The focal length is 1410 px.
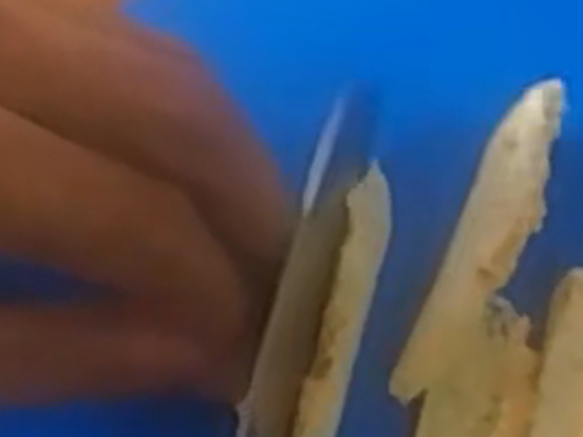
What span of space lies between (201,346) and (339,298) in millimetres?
29

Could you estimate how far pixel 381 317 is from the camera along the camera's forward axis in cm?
28.5

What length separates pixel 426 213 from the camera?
11.57 inches

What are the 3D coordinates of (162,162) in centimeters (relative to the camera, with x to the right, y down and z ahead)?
(-2.1, -0.9, 24.4)

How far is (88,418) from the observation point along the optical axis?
29.1 cm

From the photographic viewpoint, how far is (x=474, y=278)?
275 mm

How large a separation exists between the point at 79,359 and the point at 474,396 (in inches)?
2.94

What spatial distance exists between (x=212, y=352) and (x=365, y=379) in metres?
0.033

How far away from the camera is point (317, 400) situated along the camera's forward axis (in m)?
0.268

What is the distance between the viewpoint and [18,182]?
9.04 inches

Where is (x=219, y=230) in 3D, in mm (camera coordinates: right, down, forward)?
(-12, 2, 250)

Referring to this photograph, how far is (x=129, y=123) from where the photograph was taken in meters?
0.242

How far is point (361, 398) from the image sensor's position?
0.280 meters

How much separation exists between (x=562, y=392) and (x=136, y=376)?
0.080 meters

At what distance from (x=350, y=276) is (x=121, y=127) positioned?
0.060 m

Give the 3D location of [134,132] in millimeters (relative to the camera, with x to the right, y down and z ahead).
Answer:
(-26, -14, 242)

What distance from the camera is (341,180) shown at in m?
0.294

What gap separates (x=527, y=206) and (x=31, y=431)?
109mm
